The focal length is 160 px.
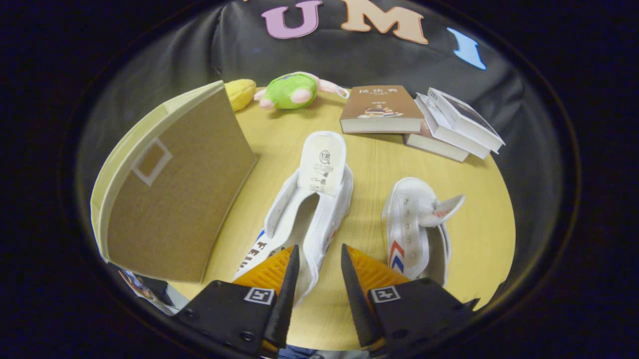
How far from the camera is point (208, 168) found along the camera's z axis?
6.50 inches

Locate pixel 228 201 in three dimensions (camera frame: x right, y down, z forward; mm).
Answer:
(-145, 28, 220)

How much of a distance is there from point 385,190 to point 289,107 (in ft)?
1.01

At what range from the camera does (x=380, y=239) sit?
0.668ft

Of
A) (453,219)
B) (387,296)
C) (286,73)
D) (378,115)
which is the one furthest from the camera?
(286,73)

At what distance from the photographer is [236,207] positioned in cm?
23.0

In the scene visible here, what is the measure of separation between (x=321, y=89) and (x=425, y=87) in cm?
51.2

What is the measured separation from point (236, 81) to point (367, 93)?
415 mm

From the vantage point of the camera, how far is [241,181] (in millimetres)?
246

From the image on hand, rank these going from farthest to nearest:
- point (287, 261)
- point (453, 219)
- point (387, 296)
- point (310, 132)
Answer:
point (310, 132) → point (453, 219) → point (287, 261) → point (387, 296)

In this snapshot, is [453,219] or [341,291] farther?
[453,219]

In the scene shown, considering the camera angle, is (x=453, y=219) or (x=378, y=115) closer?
(x=453, y=219)

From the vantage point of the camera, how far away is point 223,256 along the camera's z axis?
0.19 meters

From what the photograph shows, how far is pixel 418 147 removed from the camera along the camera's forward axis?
310 mm

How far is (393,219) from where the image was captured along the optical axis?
0.17 metres

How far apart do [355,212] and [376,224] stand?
0.120ft

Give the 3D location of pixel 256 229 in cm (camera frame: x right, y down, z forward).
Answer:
(-9.6, 7.2, 21.3)

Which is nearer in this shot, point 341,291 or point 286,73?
point 341,291

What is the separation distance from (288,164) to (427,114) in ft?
1.20

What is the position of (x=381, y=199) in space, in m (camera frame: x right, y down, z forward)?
(0.089, 0.024, 0.239)

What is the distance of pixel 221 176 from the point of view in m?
0.19

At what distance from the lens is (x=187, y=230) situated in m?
0.14

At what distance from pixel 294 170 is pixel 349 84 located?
2.048ft
